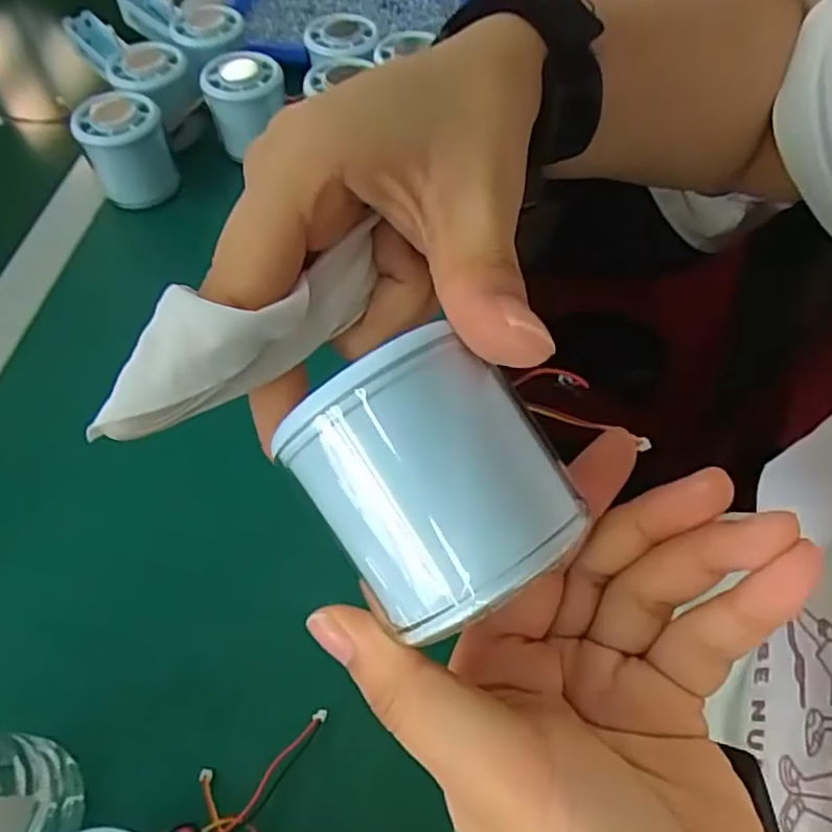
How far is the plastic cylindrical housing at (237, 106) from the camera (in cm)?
49.2
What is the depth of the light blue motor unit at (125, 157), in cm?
47.7
